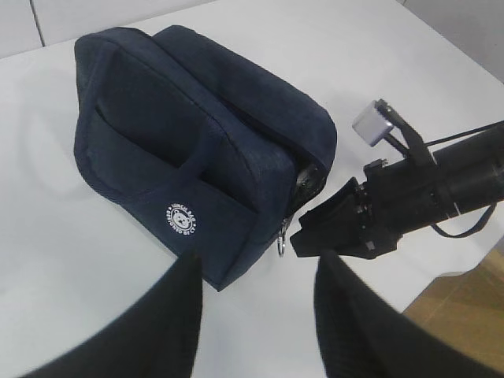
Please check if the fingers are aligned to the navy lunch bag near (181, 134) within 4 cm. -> No.
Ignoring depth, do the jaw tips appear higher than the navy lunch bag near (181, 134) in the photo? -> No.
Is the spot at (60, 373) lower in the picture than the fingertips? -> Yes.
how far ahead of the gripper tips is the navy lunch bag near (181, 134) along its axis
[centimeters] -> About 19.7 cm, forward only.
